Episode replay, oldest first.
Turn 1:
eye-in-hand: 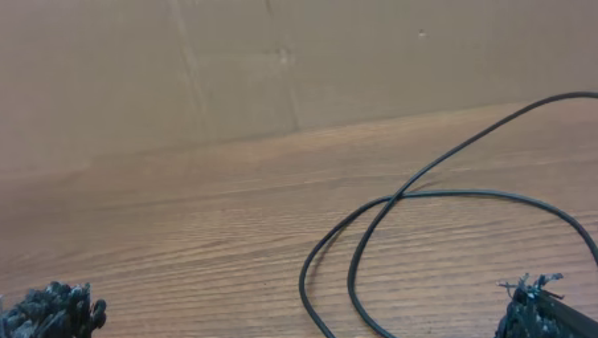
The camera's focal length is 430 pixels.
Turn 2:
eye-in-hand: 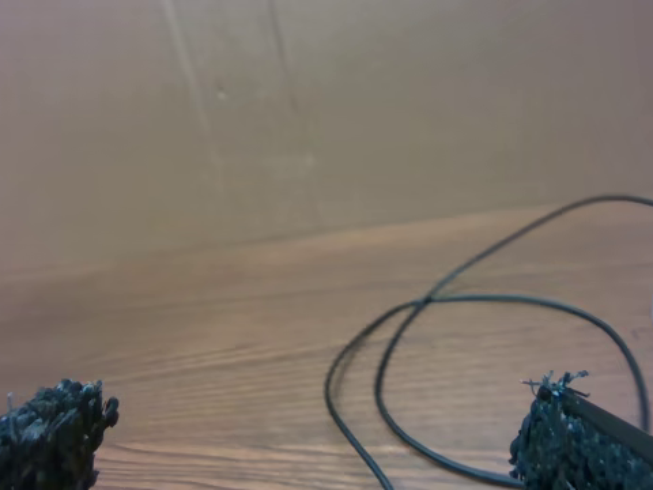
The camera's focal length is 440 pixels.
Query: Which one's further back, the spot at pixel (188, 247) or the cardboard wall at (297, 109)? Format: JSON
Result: {"value": "spot at pixel (188, 247)"}
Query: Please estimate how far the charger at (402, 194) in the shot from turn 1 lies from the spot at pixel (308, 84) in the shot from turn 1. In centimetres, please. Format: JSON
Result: {"value_cm": 24.6}
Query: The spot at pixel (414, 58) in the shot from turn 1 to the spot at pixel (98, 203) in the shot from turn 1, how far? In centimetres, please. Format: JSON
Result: {"value_cm": 47.6}
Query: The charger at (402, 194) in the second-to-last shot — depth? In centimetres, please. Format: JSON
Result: {"value_cm": 44.4}
